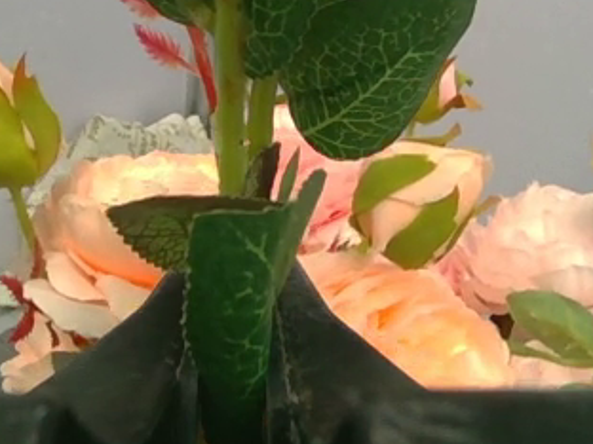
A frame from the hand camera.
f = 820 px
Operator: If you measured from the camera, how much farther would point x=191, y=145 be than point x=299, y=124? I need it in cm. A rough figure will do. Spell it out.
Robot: Seventy-eight centimetres
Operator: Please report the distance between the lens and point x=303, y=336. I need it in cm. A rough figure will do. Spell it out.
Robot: Ten centimetres
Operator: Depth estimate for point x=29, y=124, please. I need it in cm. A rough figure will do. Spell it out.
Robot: Eighteen centimetres
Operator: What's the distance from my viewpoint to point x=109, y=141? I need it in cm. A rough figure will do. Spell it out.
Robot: Eighty-two centimetres
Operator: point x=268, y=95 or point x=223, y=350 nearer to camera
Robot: Point x=223, y=350
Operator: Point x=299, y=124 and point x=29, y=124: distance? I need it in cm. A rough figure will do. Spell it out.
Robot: Eight centimetres
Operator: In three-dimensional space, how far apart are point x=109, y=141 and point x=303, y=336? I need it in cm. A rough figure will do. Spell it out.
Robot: Seventy-six centimetres
